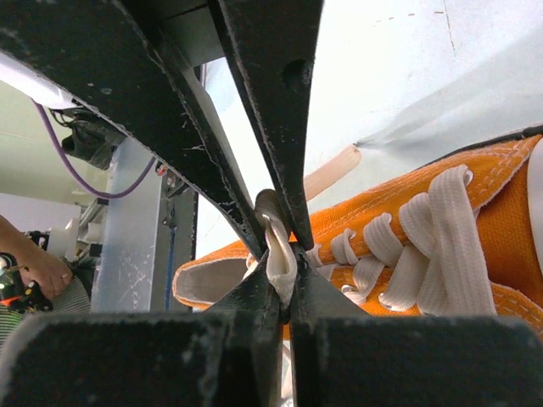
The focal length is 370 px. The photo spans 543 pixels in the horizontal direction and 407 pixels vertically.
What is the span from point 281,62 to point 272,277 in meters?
0.056

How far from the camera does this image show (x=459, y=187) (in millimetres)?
108

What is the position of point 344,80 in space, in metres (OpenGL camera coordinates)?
(0.050, 0.085, -0.250)

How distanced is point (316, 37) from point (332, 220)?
0.106m

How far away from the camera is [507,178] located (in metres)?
0.106

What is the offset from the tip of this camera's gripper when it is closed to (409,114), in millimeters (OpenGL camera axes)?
(71, 67, -49)

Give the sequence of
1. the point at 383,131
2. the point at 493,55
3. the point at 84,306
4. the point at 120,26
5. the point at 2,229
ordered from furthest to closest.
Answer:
the point at 84,306 > the point at 2,229 > the point at 383,131 > the point at 493,55 > the point at 120,26

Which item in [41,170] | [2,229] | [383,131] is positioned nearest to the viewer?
[383,131]

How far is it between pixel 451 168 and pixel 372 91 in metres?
0.123

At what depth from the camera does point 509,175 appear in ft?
0.347

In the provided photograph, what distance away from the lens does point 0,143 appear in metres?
1.595

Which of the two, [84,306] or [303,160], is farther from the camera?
[84,306]

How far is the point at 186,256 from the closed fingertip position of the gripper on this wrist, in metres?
0.294

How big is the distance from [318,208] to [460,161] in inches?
5.00

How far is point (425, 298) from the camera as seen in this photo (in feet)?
0.386

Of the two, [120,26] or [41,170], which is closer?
[120,26]

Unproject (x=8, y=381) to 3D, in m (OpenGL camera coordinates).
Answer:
(-0.022, -0.015, -0.031)

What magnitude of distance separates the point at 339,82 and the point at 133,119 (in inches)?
7.91

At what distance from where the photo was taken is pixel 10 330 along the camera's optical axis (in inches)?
31.15

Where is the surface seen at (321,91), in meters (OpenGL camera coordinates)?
(0.037, 0.082, -0.268)

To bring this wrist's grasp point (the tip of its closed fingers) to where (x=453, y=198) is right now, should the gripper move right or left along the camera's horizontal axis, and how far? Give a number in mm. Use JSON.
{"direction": "right", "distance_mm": 50}

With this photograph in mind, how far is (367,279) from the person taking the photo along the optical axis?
0.439 feet

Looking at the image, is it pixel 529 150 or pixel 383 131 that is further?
pixel 383 131

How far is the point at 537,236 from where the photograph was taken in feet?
0.320

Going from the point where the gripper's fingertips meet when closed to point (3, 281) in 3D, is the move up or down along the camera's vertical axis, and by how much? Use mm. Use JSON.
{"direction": "down", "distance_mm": 144}

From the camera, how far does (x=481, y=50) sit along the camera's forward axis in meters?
0.169

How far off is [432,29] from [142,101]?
0.181 m
